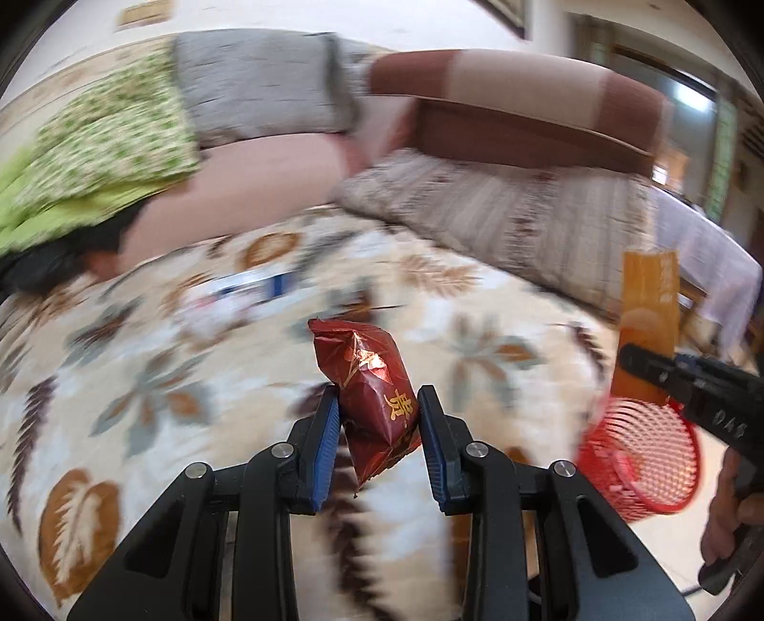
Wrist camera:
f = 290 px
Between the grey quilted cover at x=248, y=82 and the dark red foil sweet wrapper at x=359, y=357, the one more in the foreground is the dark red foil sweet wrapper.
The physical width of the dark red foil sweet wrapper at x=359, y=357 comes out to 1.1 in.
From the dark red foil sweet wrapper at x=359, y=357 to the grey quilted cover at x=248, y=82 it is 31.8 in.
